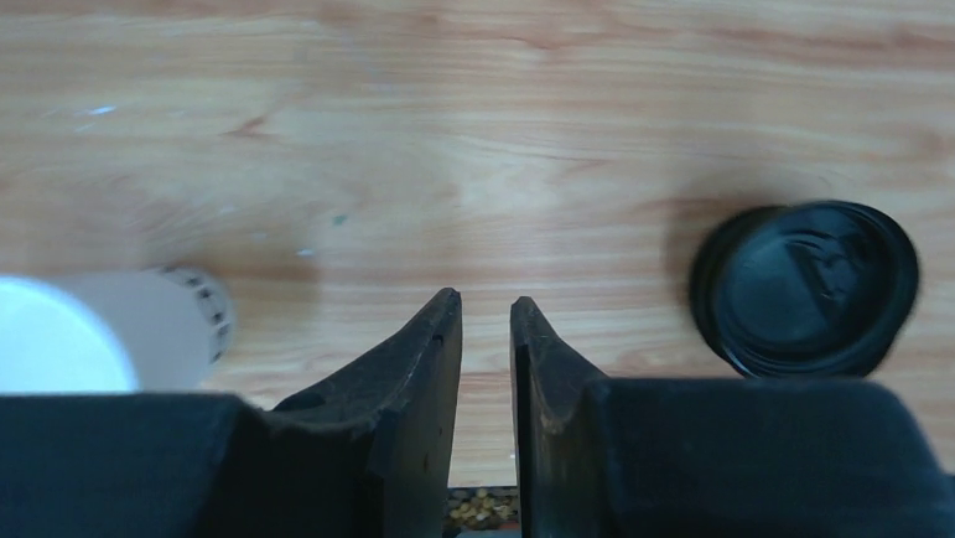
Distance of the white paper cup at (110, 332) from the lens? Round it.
About 18 centimetres.
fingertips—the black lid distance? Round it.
About 18 centimetres.
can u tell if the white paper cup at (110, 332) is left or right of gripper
Left.
